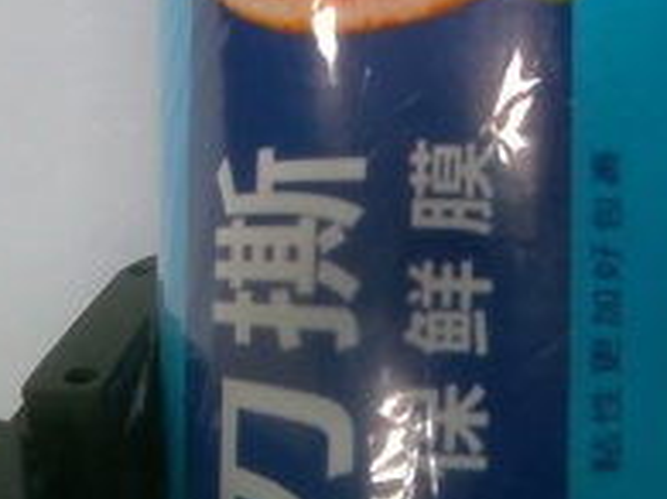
Does the gap between the lens and the blue tube seen at (x=432, y=268) exceed 0.068 meters? Yes or no?
Answer:
no
Camera-to-point at (x=83, y=381) range?
Answer:
0.074 meters
In this picture, how far from the camera is the point at (x=131, y=480)?
Answer:
0.074 meters
